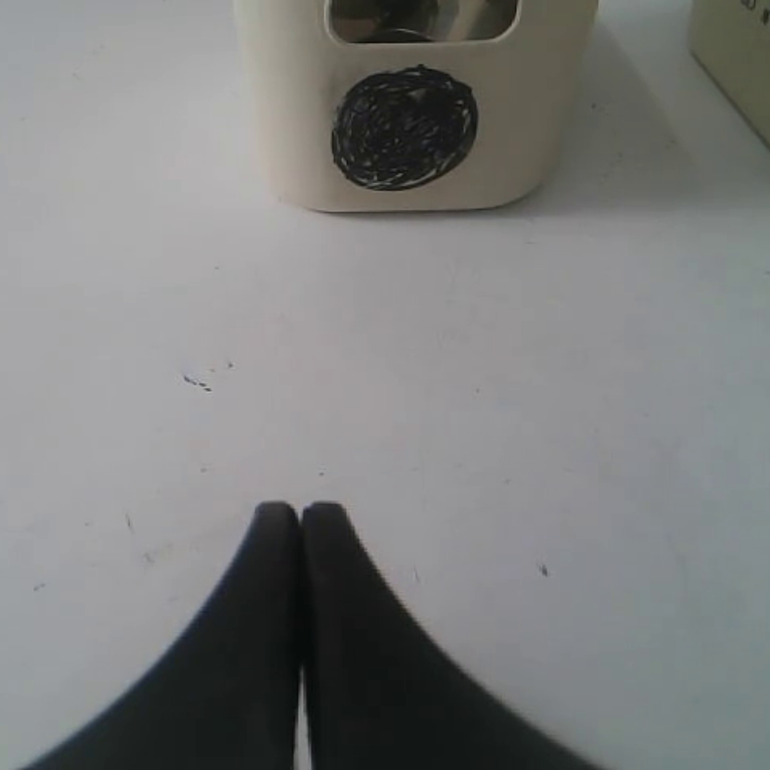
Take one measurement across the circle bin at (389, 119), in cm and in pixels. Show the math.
Physical size ≈ 14.9 cm
Edges: (254, 105), (570, 105)
Size in the image = 570 - 254 = 316 px
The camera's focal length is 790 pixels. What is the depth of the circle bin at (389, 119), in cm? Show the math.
Distance = focal length × physical size / size in the image = 790 × 14.9 / 316 = 37.2 cm
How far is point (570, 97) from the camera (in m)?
0.38
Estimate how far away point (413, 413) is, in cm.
30.6
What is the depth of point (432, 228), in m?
0.40
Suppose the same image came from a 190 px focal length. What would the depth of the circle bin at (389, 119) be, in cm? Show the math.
Distance = focal length × physical size / size in the image = 190 × 14.9 / 316 = 9.0 cm
